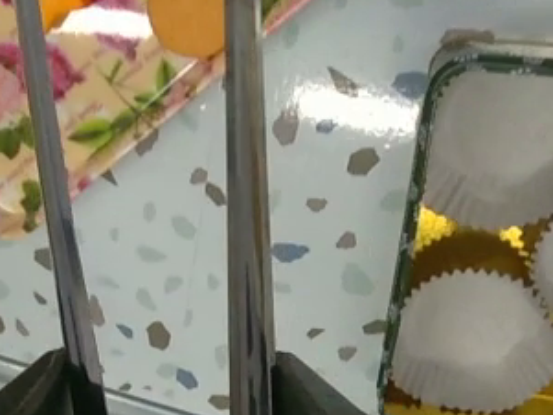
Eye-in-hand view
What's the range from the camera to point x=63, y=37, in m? 0.349 metres
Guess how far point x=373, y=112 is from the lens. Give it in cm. 34.2 centimetres
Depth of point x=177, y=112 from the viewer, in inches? 14.1 inches
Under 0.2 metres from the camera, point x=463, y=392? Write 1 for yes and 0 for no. 0
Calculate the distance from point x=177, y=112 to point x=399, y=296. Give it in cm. 13.8 centimetres
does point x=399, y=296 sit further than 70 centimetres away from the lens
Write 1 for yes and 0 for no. 0
